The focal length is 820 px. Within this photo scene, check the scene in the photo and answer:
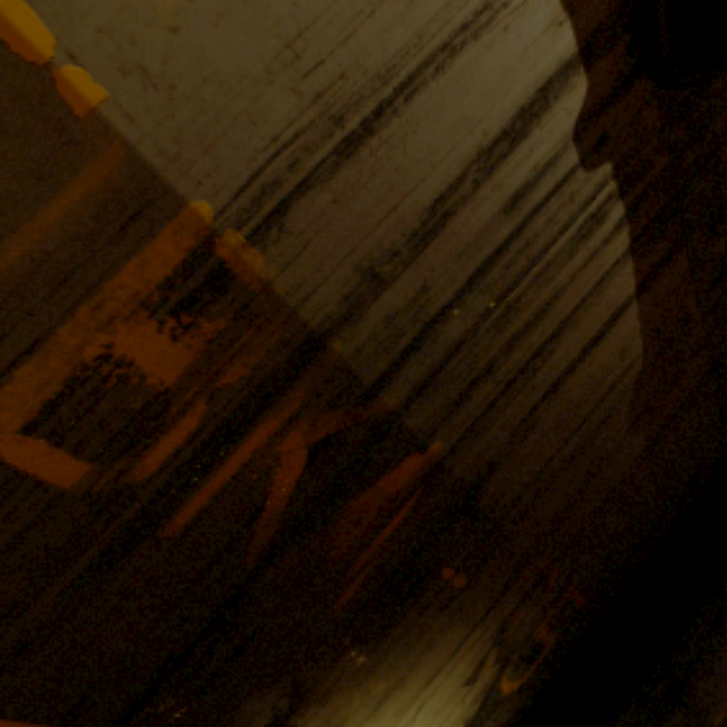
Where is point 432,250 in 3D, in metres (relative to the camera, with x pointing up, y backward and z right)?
(0.36, -2.67, 0.24)

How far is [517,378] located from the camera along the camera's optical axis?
335cm

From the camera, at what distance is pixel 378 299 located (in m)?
2.63

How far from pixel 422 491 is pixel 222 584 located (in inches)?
34.2

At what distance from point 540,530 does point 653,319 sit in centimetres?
126

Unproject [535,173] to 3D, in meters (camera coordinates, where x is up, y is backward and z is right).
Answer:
(0.65, -2.78, 0.60)

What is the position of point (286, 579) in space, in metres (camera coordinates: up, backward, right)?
(-0.78, -3.06, -0.25)

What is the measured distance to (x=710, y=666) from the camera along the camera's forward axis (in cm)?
522

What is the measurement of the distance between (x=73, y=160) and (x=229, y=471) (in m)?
1.06

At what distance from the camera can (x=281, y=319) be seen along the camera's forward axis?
2.44 meters

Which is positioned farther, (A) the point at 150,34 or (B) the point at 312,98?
(B) the point at 312,98

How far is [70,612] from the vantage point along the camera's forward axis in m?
2.52

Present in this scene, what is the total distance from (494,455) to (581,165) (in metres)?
1.31

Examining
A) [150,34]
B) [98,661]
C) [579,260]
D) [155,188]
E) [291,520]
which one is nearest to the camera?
[150,34]

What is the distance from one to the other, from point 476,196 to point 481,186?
36mm

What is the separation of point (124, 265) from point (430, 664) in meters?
2.87

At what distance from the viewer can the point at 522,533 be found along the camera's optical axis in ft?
13.4

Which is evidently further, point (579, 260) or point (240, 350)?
point (579, 260)

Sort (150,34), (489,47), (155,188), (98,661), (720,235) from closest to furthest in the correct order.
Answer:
(150,34) < (155,188) < (489,47) < (98,661) < (720,235)

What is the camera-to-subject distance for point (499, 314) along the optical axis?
305cm

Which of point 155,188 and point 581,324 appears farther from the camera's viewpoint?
point 581,324

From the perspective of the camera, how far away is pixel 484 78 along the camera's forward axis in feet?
7.99

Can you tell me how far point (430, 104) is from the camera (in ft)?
7.75
